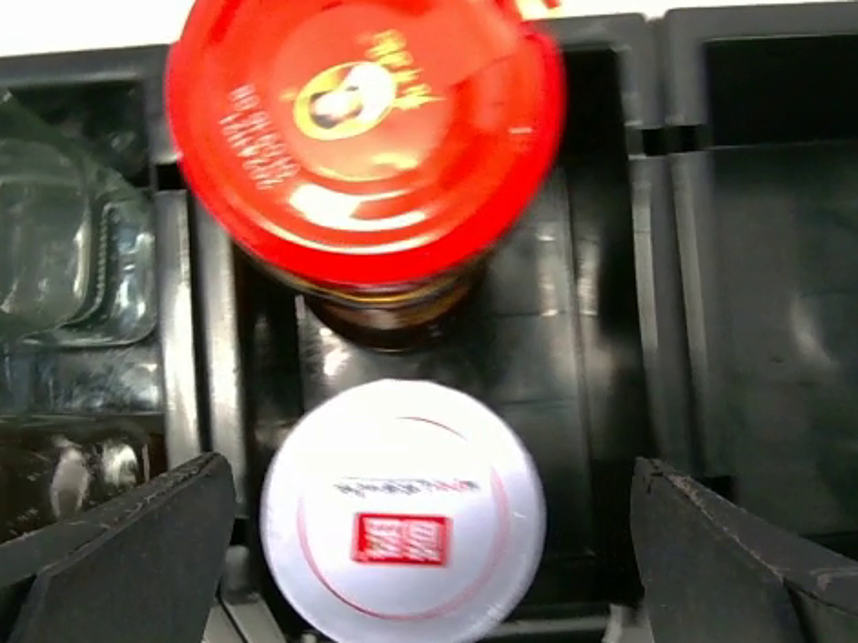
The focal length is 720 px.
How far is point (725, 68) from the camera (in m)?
0.195
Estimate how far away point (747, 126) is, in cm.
24.0
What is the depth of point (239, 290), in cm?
18.0
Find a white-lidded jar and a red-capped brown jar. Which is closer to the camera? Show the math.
White-lidded jar: pixel (399, 540), depth: about 15.5 cm
Red-capped brown jar: pixel (363, 113), depth: about 11.6 cm
Compare the depths: 11.6 < 15.5
Closer to the camera: red-capped brown jar
